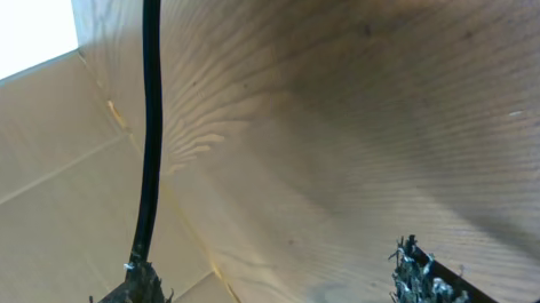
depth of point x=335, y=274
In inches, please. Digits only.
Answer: 14.1
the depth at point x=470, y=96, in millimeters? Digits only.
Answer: 154
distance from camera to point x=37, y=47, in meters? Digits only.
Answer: 0.733
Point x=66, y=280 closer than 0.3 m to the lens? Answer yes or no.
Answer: No.
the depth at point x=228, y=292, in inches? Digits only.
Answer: 35.0
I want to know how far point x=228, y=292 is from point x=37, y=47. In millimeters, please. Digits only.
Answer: 675
